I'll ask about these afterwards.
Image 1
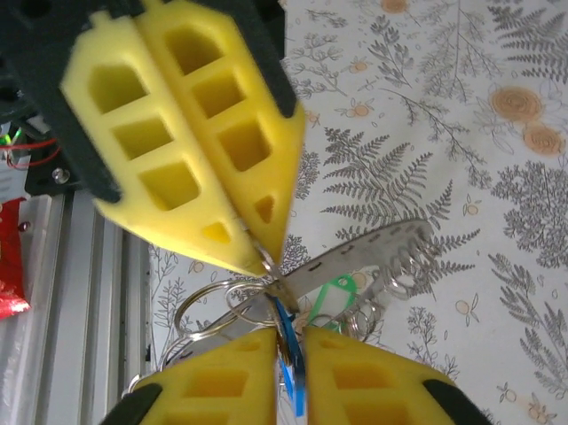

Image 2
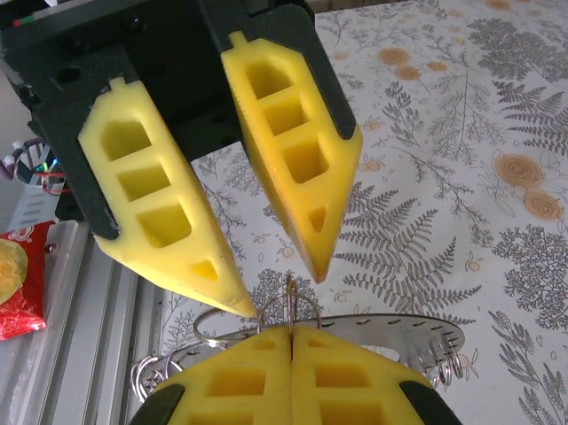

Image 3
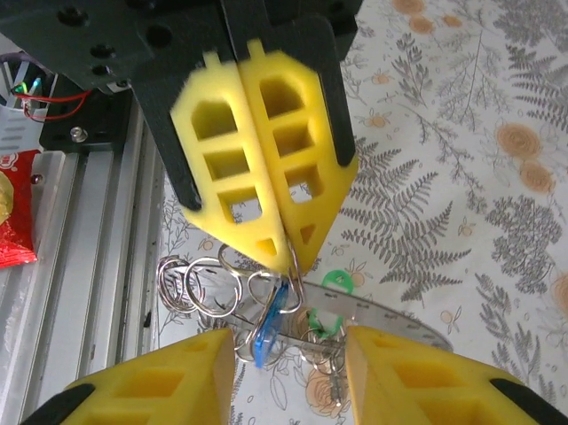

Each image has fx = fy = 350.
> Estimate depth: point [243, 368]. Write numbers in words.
twenty-three centimetres
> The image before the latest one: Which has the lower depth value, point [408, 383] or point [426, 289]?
point [408, 383]
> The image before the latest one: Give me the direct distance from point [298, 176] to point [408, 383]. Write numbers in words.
six centimetres
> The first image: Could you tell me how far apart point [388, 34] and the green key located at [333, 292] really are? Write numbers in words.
twenty-eight centimetres
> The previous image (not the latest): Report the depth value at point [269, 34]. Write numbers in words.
nine centimetres
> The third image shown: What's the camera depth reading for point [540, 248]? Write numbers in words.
twenty-seven centimetres
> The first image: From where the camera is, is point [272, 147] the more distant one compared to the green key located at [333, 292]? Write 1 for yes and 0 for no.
0
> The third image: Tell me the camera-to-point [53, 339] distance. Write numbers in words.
twenty-three centimetres
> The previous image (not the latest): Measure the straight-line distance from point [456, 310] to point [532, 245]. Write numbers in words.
nine centimetres
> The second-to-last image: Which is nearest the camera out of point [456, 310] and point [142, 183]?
point [142, 183]
